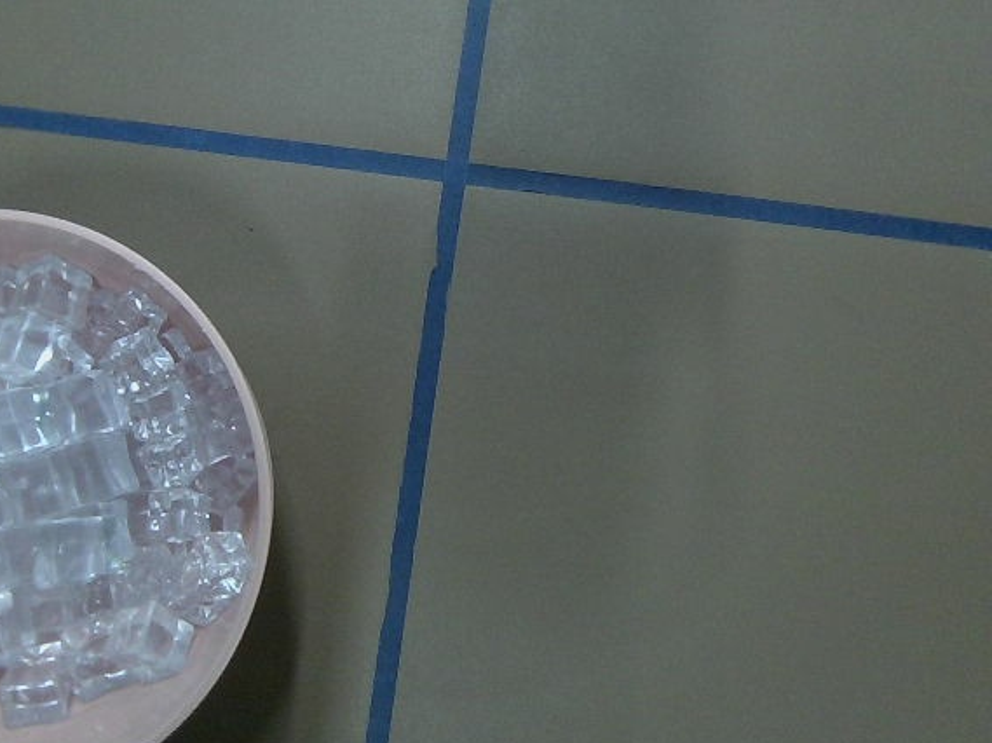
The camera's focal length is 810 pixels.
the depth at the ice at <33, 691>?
about 315mm
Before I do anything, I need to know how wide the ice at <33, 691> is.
about 27mm
